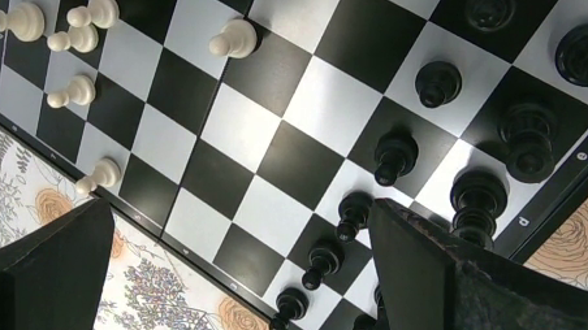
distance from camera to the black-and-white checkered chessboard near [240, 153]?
Roughly 23.6 cm
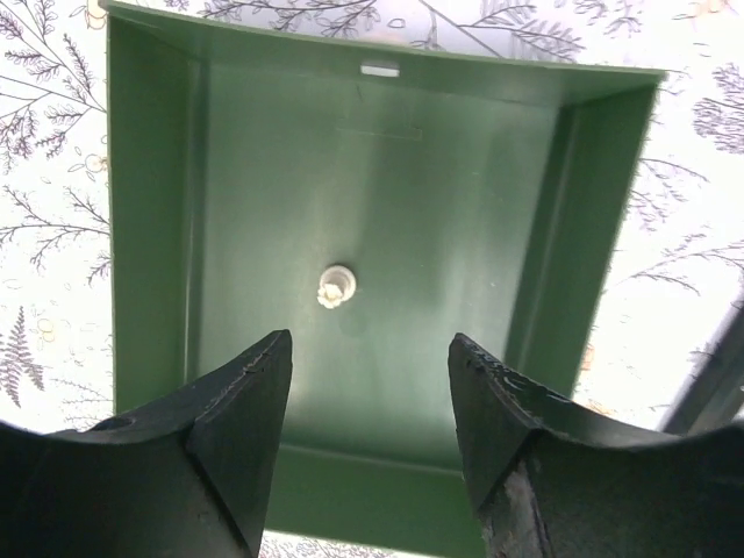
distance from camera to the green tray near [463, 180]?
Roughly 21.2 cm
